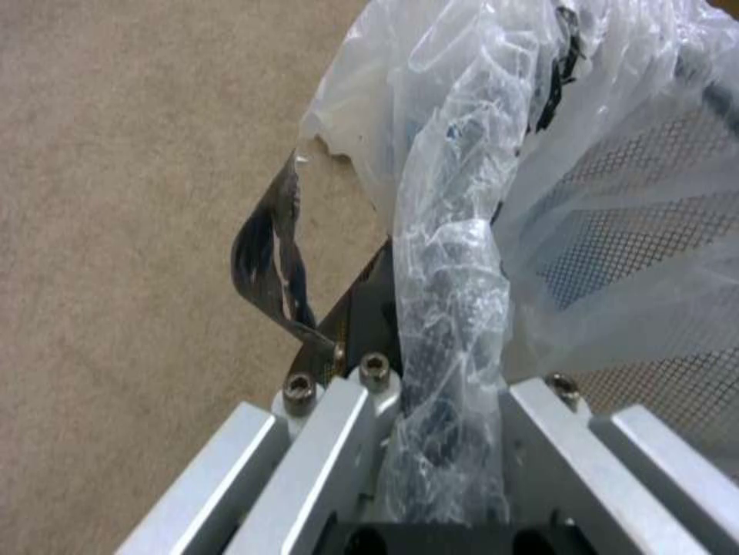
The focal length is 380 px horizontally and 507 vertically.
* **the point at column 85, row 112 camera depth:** 51.3 centimeters
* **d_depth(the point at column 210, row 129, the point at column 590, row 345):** 35.4 centimeters
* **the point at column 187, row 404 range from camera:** 40.5 centimeters
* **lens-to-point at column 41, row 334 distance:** 39.3 centimeters
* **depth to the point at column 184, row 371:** 41.7 centimeters
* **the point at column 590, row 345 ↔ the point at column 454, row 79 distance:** 14.9 centimeters
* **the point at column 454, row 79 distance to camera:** 10.8 centimeters
